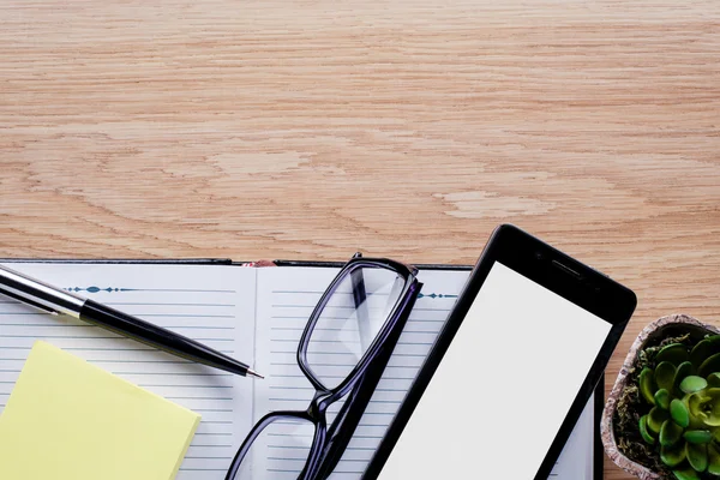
Tell me the actual length of the eyeglass lens seen at 352,322. Give it in m. Digits only.

0.051

i need the depth for the eyeglass lens seen at 352,322
Give it in m. Digits only.

0.453

